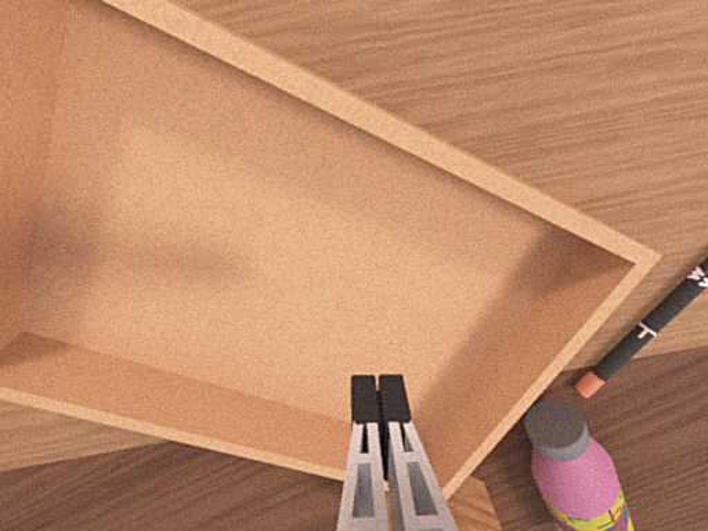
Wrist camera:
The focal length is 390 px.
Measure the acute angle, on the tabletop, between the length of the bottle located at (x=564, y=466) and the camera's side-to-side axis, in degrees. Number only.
63
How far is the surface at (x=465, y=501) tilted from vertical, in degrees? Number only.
0
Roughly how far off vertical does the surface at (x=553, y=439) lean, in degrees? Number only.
0
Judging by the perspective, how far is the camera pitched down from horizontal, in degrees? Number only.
63
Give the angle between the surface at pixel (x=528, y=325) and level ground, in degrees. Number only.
90
